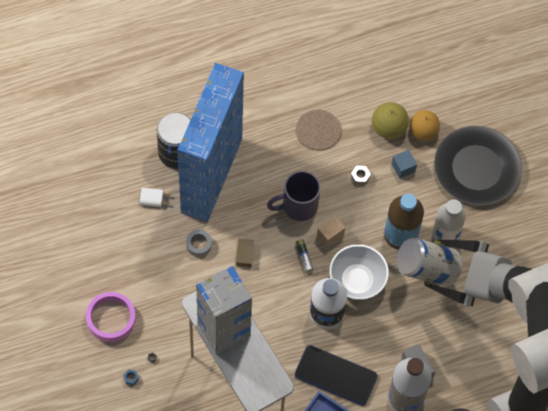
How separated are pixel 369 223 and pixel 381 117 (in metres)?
0.21

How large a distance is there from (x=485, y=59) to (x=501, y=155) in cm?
22.3

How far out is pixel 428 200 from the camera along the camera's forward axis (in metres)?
3.60

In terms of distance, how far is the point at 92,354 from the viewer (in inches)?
135.65

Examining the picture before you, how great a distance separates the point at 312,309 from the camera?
11.270 feet

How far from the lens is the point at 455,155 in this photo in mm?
3635

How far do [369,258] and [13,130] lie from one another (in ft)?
2.49

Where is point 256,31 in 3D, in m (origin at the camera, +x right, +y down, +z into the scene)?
(-0.036, -0.359, 3.744)

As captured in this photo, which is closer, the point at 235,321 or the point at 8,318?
the point at 235,321

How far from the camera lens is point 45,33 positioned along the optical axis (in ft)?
12.23

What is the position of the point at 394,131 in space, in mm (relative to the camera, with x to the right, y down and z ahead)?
(239, -147, 3601)

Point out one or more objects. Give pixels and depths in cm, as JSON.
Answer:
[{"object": "box", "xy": [211, 142], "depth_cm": 332.0}, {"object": "bottle", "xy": [328, 303], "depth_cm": 338.6}]

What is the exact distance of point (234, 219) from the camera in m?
3.57

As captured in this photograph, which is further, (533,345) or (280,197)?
(280,197)

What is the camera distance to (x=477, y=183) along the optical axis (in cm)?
361.0

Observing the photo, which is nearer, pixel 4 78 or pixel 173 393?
pixel 173 393

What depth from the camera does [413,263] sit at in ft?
11.16

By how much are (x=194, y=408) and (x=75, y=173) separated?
0.54 meters
